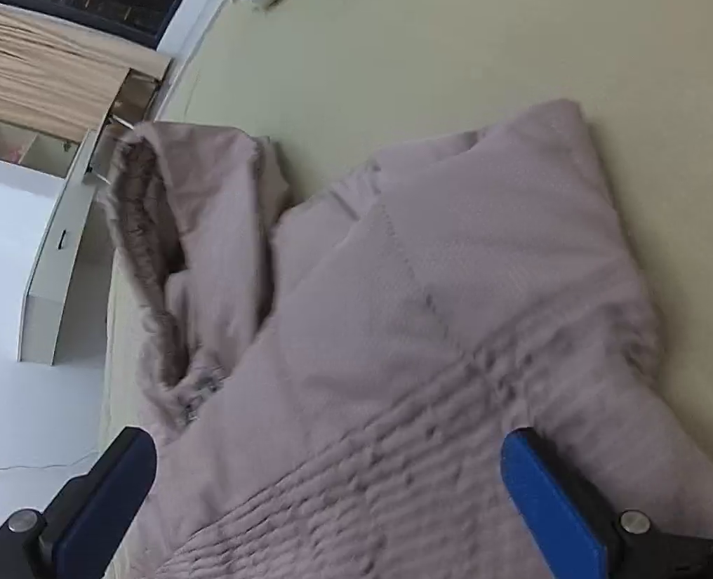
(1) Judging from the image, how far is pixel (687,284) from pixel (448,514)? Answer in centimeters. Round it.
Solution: About 10 cm
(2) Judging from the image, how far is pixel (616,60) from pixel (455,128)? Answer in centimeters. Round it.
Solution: About 9 cm
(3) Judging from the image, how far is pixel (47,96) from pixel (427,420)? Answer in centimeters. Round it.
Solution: About 291 cm
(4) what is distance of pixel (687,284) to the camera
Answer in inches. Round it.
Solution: About 4 in
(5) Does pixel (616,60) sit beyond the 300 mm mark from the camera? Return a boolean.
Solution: False
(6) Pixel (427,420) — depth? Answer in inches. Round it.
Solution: About 5 in
